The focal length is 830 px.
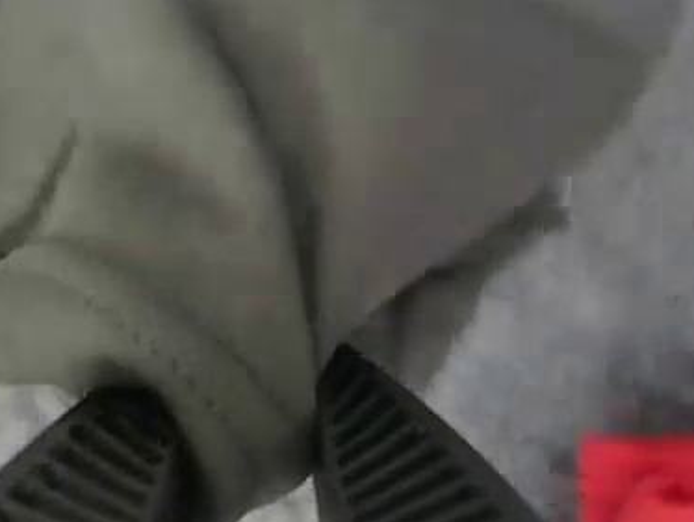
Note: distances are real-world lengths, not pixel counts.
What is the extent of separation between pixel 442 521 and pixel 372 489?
0.41 inches

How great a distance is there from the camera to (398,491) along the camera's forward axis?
96mm

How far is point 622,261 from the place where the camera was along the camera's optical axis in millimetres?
218

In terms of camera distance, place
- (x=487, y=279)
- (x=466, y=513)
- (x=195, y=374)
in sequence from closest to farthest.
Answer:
1. (x=466, y=513)
2. (x=195, y=374)
3. (x=487, y=279)

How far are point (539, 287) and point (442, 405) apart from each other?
41mm

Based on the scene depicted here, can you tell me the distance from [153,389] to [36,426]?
4.84 inches

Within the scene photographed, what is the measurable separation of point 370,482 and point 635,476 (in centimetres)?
12.2

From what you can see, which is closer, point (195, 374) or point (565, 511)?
point (195, 374)

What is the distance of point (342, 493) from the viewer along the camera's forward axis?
0.098 meters

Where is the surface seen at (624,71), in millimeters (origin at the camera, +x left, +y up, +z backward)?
(-65, 44, -196)

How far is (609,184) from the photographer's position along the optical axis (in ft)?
0.692

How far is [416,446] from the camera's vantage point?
0.343 ft

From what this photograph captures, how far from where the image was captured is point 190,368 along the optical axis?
112 millimetres

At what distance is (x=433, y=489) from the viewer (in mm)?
98

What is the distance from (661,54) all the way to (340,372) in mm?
126

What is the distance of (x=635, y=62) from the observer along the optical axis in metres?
0.198

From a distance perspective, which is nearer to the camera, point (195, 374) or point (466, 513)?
point (466, 513)

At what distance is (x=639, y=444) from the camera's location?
0.674 feet

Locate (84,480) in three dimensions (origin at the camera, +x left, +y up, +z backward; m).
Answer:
(0.029, -0.024, -0.094)

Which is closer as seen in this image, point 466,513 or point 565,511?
point 466,513

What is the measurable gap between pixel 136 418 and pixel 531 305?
0.135 m

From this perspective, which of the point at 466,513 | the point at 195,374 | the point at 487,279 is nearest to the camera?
the point at 466,513

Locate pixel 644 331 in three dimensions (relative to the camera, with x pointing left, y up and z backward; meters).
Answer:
(-0.078, -0.018, -0.224)
